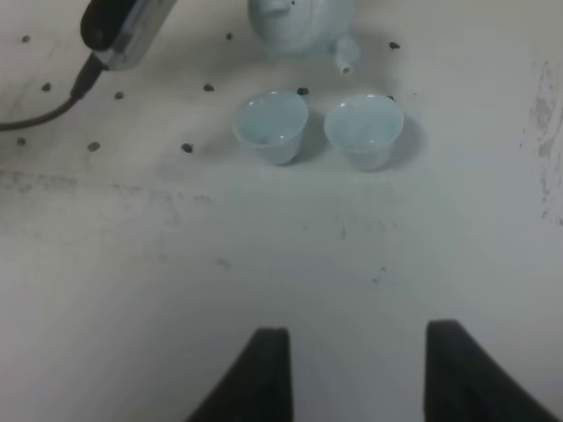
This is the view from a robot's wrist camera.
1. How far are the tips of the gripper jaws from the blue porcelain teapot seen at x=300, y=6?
13.2 inches
